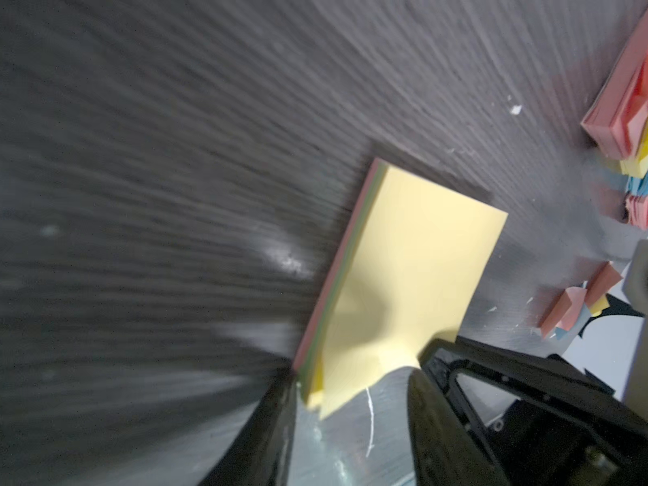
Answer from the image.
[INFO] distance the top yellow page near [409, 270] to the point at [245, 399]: 6.7 centimeters.
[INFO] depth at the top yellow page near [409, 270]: 9.2 centimeters.
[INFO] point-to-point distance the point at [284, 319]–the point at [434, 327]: 7.1 centimeters.
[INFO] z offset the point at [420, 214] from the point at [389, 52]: 2.3 centimeters.
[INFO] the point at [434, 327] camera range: 11.8 centimeters.
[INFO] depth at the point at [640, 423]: 8.8 centimeters.
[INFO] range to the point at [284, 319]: 8.4 centimeters.
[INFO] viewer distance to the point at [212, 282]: 6.6 centimeters.
